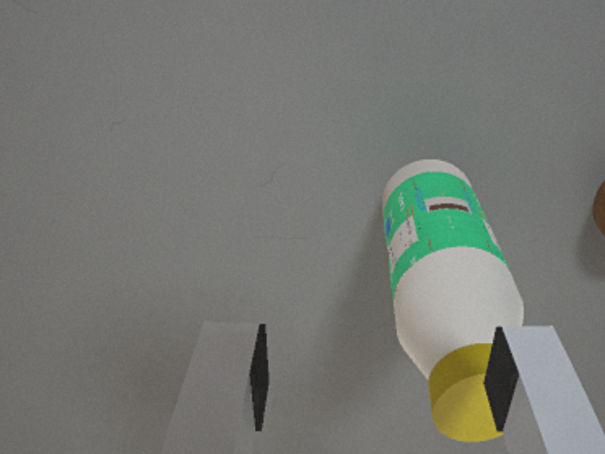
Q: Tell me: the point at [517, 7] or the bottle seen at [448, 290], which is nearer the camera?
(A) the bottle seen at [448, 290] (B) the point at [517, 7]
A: A
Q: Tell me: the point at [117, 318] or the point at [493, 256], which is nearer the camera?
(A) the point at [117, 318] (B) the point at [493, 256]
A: B
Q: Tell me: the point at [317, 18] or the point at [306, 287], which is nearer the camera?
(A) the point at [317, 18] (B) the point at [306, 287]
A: A
